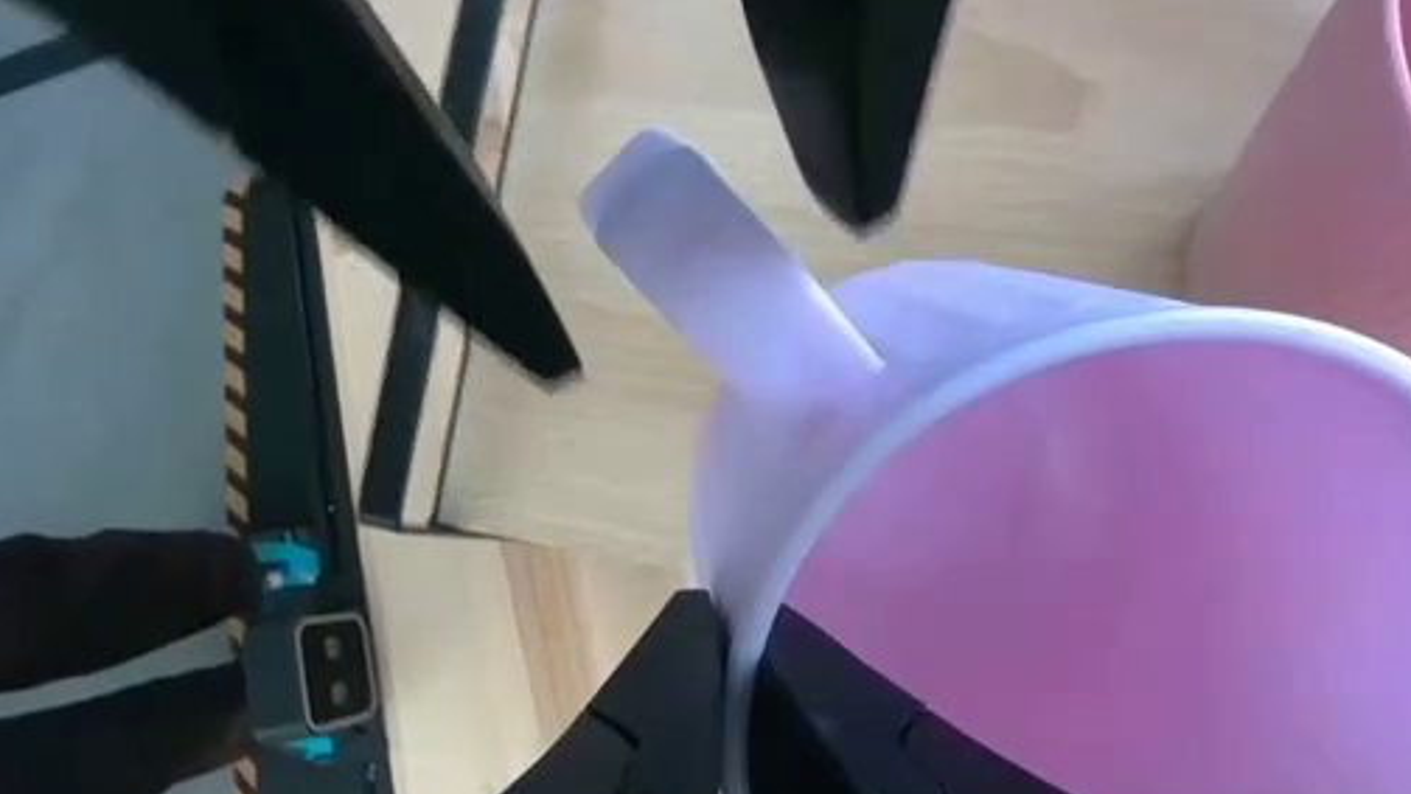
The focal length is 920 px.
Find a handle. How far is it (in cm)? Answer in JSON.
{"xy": [694, 245], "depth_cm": 8.7}
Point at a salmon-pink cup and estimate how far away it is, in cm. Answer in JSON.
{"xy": [1378, 228], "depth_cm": 12.3}
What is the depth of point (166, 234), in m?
1.42
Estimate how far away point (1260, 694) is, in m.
0.11
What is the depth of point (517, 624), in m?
0.38
